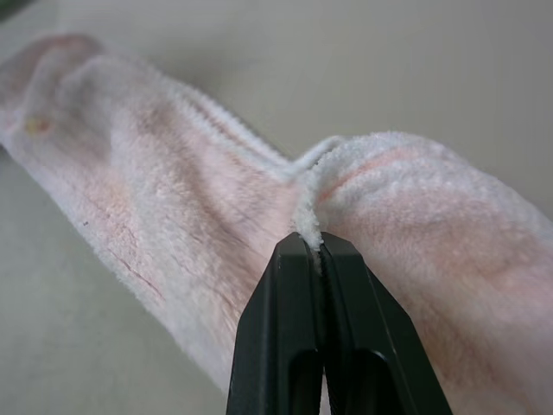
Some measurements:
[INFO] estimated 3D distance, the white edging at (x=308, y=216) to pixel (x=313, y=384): 4.1 cm
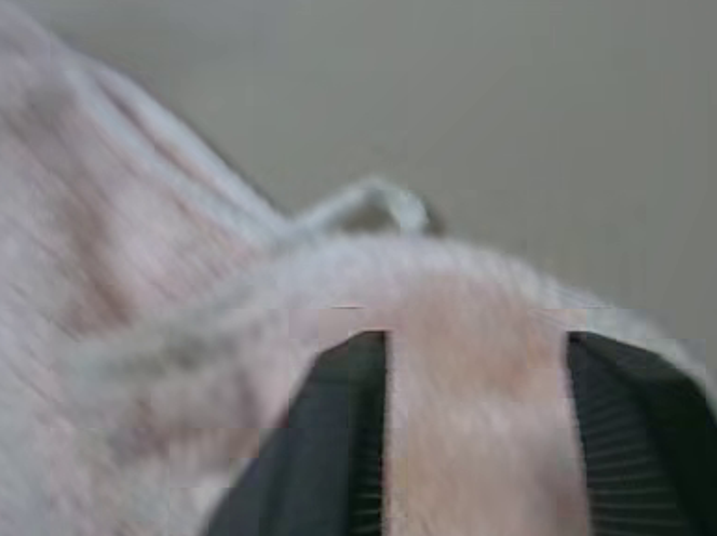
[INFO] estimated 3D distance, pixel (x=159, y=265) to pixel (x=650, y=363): 15.0 cm
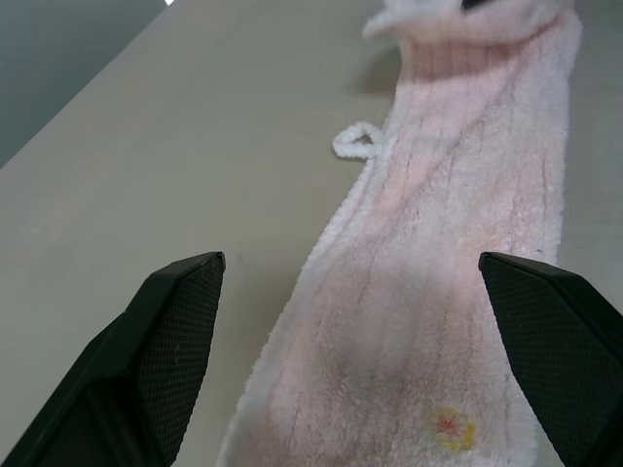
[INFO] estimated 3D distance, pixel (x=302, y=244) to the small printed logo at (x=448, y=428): 12.4 cm
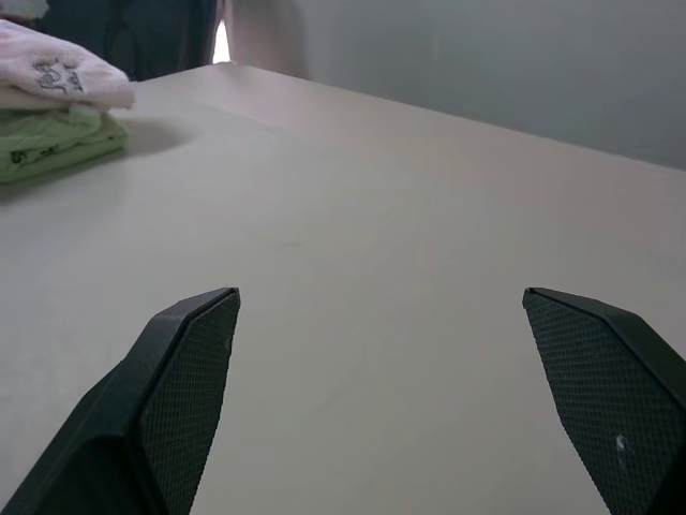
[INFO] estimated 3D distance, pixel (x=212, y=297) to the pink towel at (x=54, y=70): 49.3 cm
